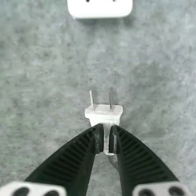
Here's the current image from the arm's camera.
The two-prong plug at (104, 113) lies at a distance from the grey worktop at (184, 81) of about 6.5 cm.
The grey worktop at (184, 81) is at a depth of 13.2 cm.
From the look of it, the two-prong plug at (104, 113) is 12.5 cm from the camera.
In this image, the depth of pixel (36, 85) is roughly 12.3 cm.
The camera is separated from the outlet socket at (99, 8) by 8.8 cm.
Pixel (174, 79) has a depth from the camera of 13.1 cm.
From where the picture was taken, pixel (56, 52) is about 11.5 cm away.
Along the camera's viewing axis, pixel (35, 85) is 12.3 cm out.
